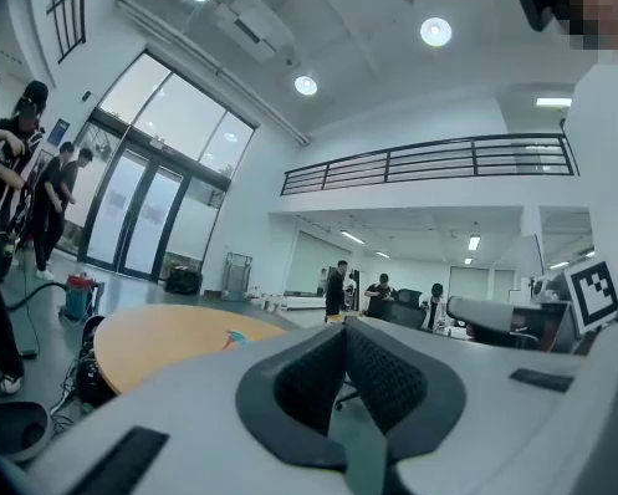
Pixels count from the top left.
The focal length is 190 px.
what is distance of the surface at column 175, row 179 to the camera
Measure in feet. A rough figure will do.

11 ft

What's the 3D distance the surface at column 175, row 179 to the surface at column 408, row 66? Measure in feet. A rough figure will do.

18 ft

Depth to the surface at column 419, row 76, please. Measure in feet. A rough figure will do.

9 ft

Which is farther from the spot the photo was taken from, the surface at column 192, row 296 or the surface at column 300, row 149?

the surface at column 300, row 149

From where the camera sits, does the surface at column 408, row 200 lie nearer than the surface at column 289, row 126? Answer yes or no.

yes

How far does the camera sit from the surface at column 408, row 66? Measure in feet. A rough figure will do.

8 ft

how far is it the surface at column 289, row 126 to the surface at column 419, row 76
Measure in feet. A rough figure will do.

11 ft

